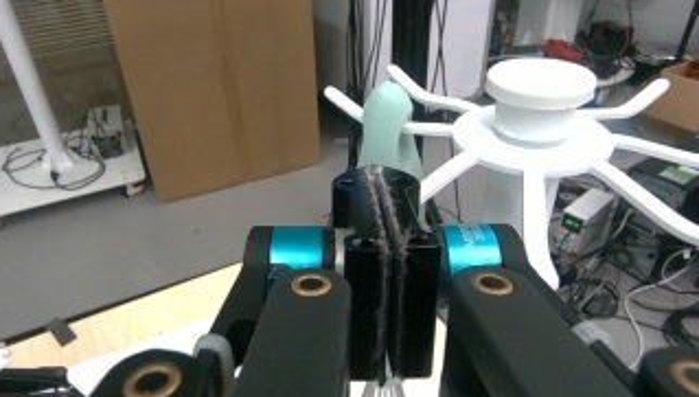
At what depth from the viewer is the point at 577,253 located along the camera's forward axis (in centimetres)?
160.4

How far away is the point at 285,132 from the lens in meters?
2.050

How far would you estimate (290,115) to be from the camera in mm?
2018

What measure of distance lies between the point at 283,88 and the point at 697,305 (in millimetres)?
1569

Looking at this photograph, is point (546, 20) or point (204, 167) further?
point (546, 20)

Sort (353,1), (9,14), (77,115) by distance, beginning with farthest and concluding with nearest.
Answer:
(77,115) → (9,14) → (353,1)

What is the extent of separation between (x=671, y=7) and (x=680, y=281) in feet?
6.297

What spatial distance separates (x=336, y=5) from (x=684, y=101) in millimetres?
1600

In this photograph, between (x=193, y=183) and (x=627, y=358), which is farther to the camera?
(x=193, y=183)

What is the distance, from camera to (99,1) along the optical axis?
80.94 inches

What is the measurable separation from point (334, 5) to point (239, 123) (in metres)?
0.700

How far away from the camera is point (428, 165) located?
2188 mm

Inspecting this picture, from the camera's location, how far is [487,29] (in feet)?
7.807

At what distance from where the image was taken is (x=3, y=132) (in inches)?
86.58

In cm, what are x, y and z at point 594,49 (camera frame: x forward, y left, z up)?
(281.1, -141.4, 86.4)

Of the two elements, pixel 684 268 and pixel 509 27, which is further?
pixel 509 27

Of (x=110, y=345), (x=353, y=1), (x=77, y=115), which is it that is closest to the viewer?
(x=110, y=345)

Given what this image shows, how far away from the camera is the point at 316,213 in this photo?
1.868 m

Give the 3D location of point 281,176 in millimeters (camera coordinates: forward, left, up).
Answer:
(2090, 302, 98)

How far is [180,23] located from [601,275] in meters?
1.625

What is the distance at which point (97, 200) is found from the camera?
6.440ft

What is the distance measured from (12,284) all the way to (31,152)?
850 mm

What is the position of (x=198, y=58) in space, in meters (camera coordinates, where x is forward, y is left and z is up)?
(1.716, 0.559, 0.518)
